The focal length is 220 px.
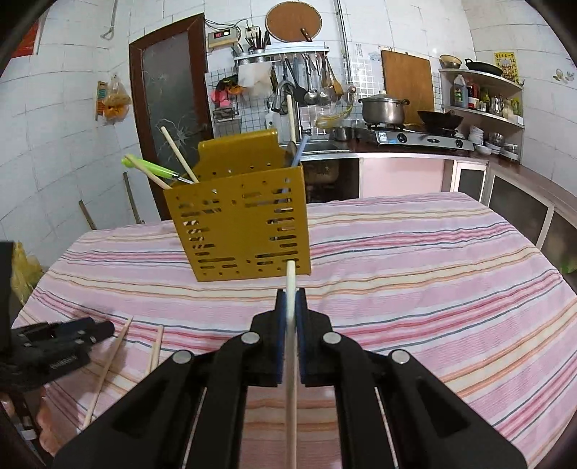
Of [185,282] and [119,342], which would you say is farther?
[185,282]

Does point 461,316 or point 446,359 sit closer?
point 446,359

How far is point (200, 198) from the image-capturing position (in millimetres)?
215

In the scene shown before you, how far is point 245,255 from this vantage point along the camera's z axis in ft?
0.829

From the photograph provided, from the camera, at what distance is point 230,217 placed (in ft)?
0.747

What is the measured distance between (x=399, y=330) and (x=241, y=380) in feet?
0.564

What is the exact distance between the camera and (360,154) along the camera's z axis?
89.8cm

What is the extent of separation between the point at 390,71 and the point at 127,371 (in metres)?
1.831

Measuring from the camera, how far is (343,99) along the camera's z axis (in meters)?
1.228

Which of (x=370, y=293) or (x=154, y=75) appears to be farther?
(x=154, y=75)

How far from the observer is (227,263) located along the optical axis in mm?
258

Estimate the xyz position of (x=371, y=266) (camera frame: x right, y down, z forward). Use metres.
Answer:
(0.099, 0.036, 0.256)

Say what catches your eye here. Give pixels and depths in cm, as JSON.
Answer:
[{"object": "pink striped tablecloth", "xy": [415, 260], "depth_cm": 25.2}, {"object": "dark door", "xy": [169, 108], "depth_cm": 123.8}, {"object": "sink counter", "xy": [325, 151], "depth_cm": 94.0}, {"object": "green-handled utensil", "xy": [151, 167], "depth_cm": 22.8}, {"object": "gas stove", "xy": [418, 138], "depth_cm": 92.2}, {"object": "yellow perforated utensil holder", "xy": [241, 223], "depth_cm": 23.2}]

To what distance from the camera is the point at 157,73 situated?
1.072m

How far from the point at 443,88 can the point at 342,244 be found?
72.35 inches

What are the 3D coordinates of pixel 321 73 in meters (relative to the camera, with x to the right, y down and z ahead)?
(0.205, -1.029, 1.117)

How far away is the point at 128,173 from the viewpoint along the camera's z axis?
1.437m

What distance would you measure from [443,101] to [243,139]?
1852 mm
